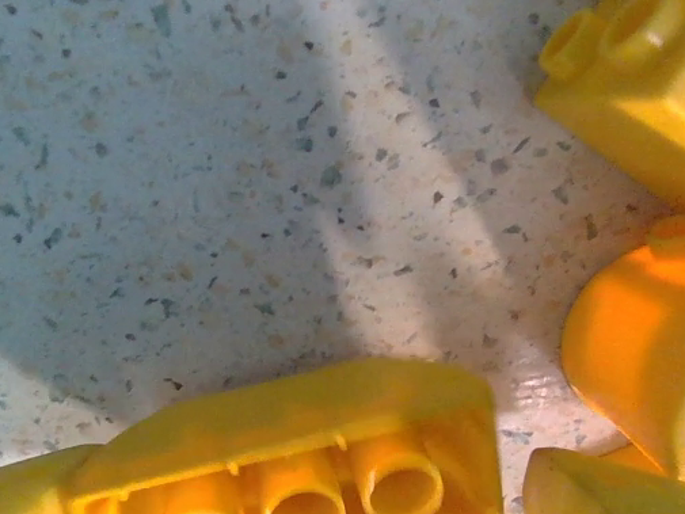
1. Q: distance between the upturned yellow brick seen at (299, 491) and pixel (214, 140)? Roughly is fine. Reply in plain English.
I'd say 6 cm.
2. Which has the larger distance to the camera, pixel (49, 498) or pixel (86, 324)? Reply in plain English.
Probably pixel (86, 324).
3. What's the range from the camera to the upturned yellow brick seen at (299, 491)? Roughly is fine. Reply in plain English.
It's roughly 8 cm from the lens.
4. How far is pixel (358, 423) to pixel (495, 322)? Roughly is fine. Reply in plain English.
Looks like 4 cm.
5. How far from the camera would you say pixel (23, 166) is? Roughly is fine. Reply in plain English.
Close to 8 cm.
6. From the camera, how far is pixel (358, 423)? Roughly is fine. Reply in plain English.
It's roughly 8 cm from the lens.
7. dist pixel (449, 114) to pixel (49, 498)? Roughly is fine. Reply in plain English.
roughly 8 cm
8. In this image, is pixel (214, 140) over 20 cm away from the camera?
No
